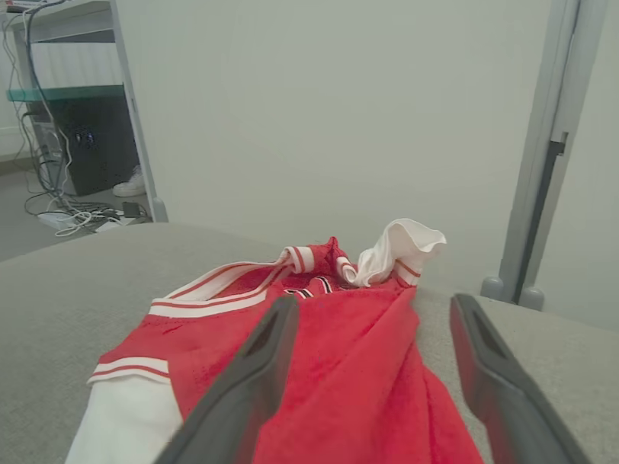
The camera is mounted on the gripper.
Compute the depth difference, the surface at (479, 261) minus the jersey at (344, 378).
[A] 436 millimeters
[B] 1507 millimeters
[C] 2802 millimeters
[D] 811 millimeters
[A]
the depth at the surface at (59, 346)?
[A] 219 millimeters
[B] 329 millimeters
[B]
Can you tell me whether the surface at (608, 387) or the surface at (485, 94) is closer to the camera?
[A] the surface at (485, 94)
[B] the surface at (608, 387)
[B]
